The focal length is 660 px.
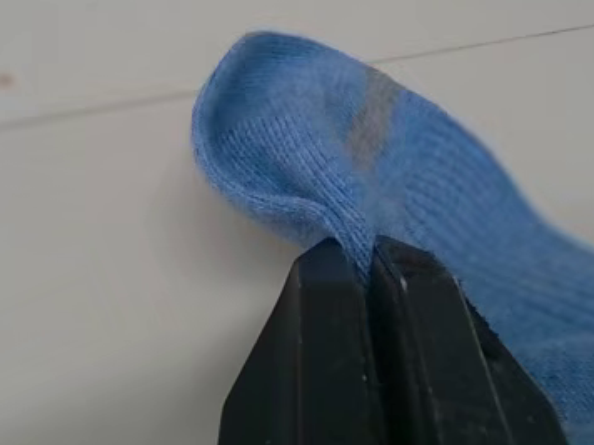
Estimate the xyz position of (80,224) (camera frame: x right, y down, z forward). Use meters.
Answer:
(-0.045, 0.000, 0.139)

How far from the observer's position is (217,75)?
12.1 cm

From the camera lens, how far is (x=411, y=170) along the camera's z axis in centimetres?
12.5

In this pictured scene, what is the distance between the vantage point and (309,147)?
111mm

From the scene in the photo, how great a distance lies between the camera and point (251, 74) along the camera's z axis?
0.125 m

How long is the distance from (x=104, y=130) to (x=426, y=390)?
119 mm

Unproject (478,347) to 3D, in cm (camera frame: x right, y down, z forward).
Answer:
(1.9, 1.3, 6.9)

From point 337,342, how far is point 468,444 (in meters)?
0.016

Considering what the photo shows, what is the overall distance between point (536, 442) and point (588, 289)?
0.068 meters

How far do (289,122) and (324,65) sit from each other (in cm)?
2.1

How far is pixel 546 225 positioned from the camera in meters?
0.131

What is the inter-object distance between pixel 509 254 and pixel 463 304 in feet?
0.178

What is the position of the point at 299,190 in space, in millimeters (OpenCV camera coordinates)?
(0, -5, 106)

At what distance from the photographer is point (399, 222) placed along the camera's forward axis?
0.384 feet

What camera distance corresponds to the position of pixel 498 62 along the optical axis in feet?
0.639

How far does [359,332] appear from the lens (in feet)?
0.234

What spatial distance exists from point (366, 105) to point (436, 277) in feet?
0.190

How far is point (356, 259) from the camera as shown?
0.088m
